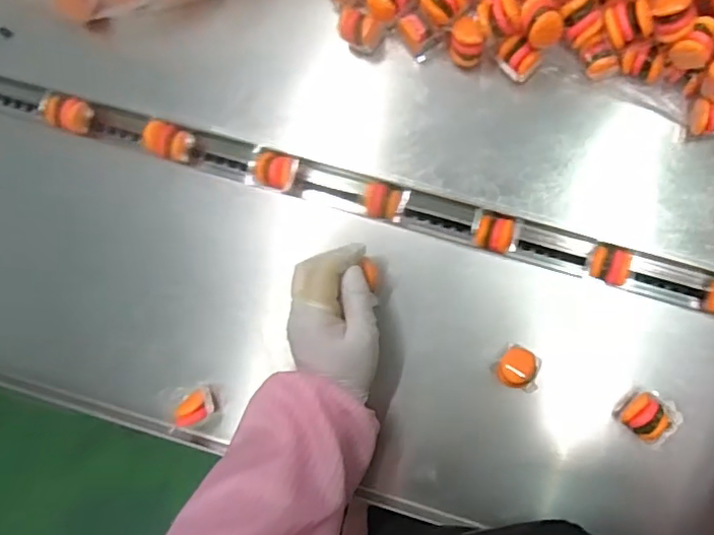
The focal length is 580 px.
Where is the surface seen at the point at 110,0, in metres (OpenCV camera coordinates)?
(-0.204, -0.224, 0.560)

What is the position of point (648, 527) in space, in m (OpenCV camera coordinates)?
(0.238, 0.212, 0.424)

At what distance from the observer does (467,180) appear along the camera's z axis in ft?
1.637

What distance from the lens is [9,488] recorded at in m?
1.825

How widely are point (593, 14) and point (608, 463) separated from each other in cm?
35.9

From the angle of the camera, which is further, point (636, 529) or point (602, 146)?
point (602, 146)

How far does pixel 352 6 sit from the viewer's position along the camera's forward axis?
52.9 cm

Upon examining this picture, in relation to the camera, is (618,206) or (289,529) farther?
(618,206)

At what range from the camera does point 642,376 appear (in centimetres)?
45.3

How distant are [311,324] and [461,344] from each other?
136 millimetres

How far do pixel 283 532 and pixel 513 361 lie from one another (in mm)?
213

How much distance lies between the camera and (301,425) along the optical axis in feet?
1.387

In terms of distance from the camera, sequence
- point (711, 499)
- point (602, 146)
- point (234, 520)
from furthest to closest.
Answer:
point (602, 146) > point (711, 499) > point (234, 520)

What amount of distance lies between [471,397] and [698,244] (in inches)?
9.11

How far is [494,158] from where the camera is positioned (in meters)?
0.500

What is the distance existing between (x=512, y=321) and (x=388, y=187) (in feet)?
0.520

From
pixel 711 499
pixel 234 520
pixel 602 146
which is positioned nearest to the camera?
pixel 234 520

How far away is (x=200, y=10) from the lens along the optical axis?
570 millimetres

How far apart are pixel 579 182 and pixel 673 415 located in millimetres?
213

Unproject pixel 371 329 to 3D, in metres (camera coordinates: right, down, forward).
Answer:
(0.014, 0.050, 0.451)

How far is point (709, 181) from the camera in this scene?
462 mm

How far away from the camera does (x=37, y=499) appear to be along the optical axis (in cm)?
187.0
